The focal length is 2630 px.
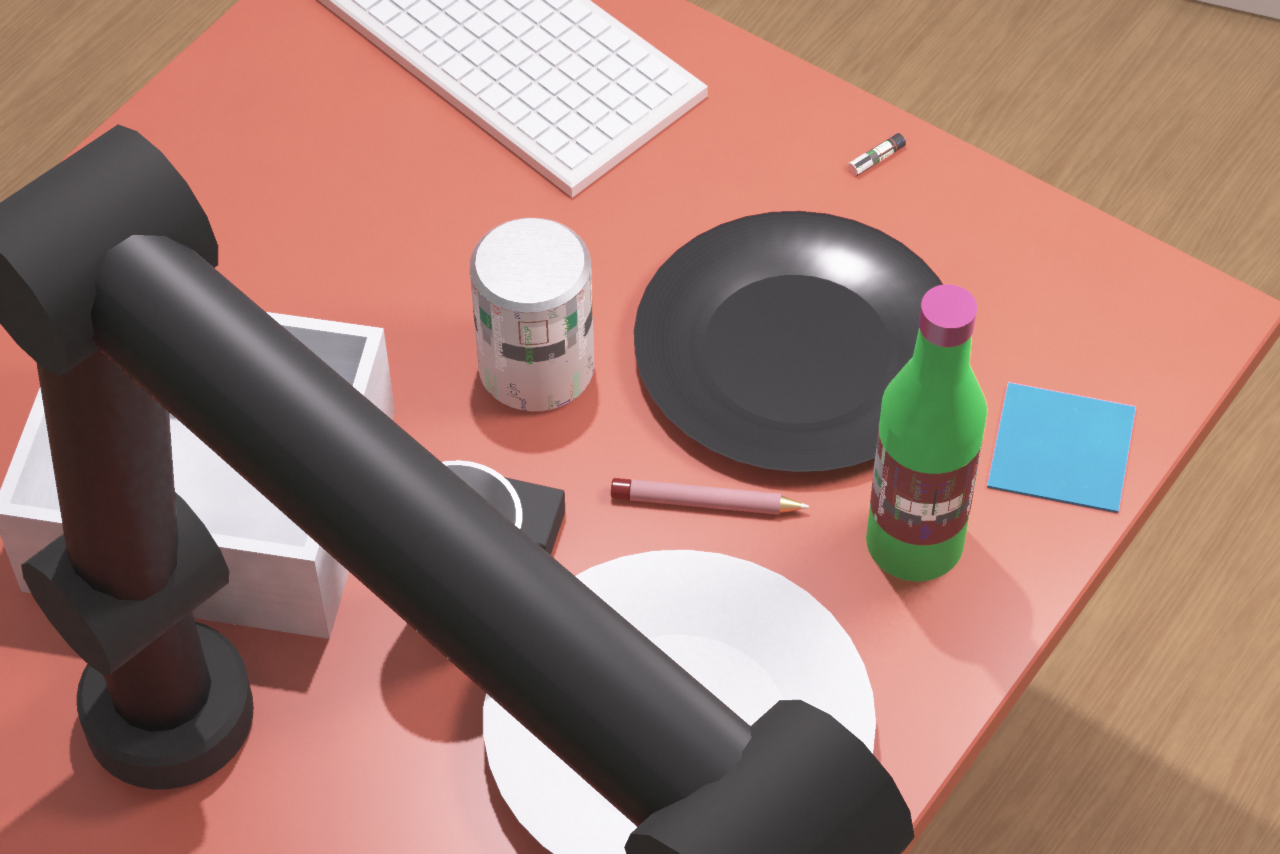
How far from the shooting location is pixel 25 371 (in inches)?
66.32

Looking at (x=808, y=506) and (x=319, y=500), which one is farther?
(x=808, y=506)

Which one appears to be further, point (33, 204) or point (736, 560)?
point (736, 560)

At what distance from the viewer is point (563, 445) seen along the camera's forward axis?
164.9cm

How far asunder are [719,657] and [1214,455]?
45.68 inches

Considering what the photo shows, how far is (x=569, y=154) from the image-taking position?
1.77 metres

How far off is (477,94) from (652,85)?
120mm

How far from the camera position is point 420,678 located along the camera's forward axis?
155.2 centimetres

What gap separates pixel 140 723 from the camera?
1487 millimetres

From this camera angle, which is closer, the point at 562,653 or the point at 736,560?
the point at 562,653

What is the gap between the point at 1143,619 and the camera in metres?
2.48

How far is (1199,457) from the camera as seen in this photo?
2.58 m

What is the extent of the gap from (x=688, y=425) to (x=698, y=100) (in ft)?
0.93

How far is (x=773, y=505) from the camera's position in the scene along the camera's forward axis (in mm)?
1608

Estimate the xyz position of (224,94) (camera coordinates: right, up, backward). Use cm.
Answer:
(-28.8, 23.1, -182.3)

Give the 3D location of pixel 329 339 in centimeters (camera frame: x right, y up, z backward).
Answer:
(-18.9, 5.3, -160.0)

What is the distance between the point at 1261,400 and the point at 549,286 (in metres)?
1.24

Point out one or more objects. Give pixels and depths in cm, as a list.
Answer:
- marker (703,496): 161.1 cm
- bottle (928,445): 147.5 cm
